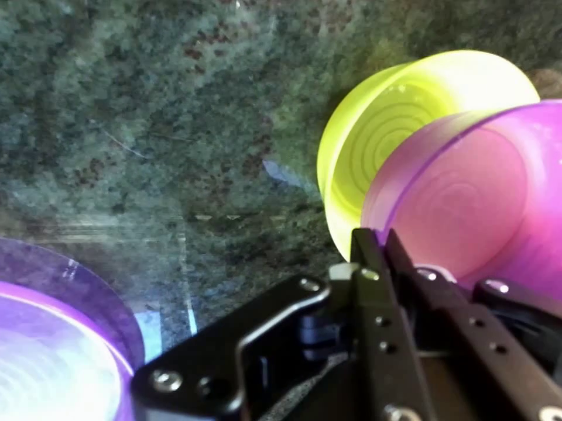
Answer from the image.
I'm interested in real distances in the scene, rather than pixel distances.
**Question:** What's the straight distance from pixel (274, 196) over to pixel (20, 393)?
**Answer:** 177 millimeters

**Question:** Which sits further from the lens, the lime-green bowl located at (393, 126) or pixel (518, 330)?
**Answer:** the lime-green bowl located at (393, 126)

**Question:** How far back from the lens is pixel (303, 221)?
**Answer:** 250 millimeters

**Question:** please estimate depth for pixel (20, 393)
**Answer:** 241 millimeters

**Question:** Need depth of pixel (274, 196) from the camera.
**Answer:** 238 millimeters

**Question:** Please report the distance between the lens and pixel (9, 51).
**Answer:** 178 millimeters

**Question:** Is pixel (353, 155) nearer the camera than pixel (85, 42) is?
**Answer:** no

